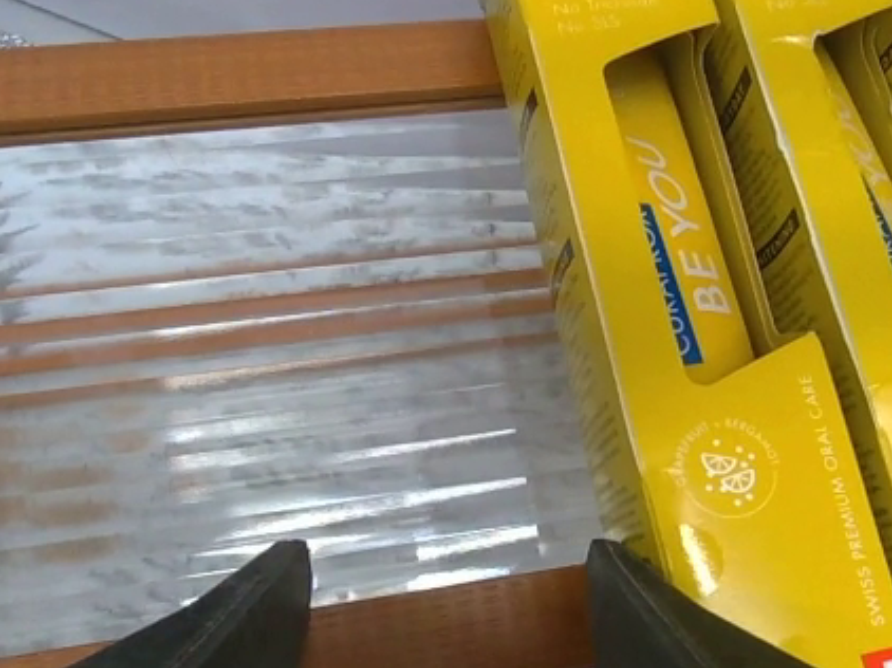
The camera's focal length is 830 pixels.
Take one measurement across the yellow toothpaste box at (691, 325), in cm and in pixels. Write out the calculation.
Physical size ≈ 3.6 cm
Opposite edges: (568, 363), (767, 303)
Size in the image = sqrt((767 - 568)^2 + (363 - 303)^2) = 208 px
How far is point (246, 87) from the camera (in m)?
0.171
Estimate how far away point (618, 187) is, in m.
0.139
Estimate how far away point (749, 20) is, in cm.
15.0
